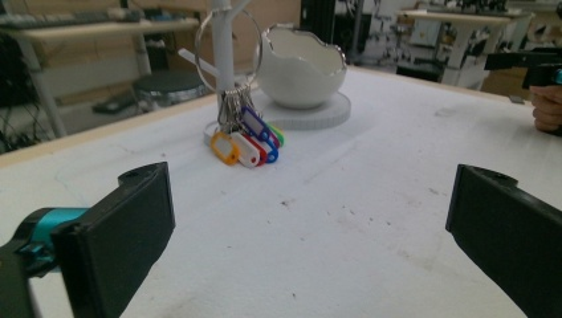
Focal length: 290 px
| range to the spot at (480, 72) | 2.143 meters. |
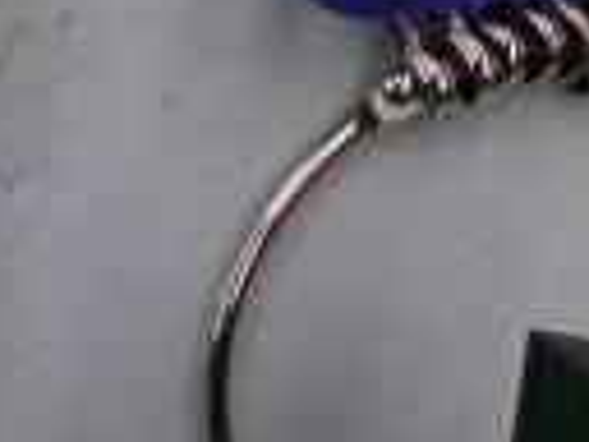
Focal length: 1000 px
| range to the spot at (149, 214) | 0.128 meters. |
